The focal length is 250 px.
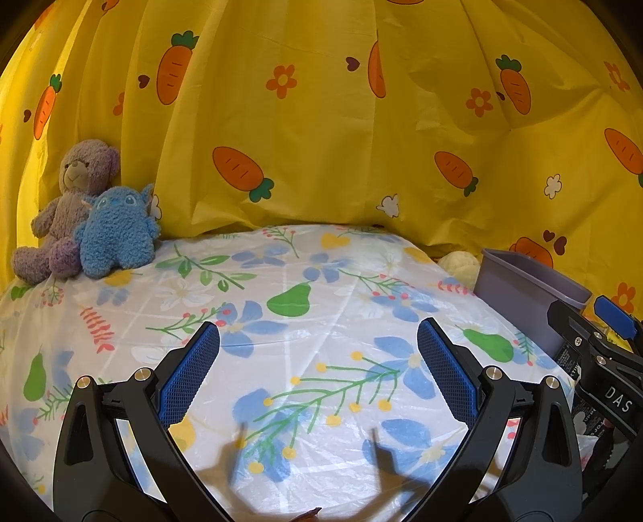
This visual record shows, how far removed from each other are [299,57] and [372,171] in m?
0.30

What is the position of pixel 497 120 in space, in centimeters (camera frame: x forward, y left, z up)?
(47.1, -50.5, 38.2)

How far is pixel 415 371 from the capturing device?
229 mm

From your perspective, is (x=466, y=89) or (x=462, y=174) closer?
(x=466, y=89)

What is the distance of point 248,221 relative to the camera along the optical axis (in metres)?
0.56

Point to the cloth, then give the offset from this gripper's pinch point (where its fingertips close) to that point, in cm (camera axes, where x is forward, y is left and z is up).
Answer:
[321,281], offset (26.5, -0.6, -0.6)

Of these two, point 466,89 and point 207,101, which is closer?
point 207,101

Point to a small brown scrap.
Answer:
[309,513]

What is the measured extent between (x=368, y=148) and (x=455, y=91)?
0.34m

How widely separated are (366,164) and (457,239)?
38.9 cm

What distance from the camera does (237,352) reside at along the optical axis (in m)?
0.24

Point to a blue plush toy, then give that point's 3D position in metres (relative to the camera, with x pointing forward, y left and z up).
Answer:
[116, 233], at (0.344, 0.379, 0.043)

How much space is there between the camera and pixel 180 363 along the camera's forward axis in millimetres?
73

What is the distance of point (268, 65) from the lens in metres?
0.42

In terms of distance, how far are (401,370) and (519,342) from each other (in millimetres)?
206

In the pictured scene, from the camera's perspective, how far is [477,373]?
64mm

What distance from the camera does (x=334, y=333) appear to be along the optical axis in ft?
0.93

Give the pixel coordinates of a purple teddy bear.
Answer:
[68,209]

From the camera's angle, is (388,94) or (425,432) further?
(388,94)

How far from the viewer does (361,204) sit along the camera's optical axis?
52.8 centimetres

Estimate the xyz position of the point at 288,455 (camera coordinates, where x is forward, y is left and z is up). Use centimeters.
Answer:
(14.1, 2.3, -15.4)
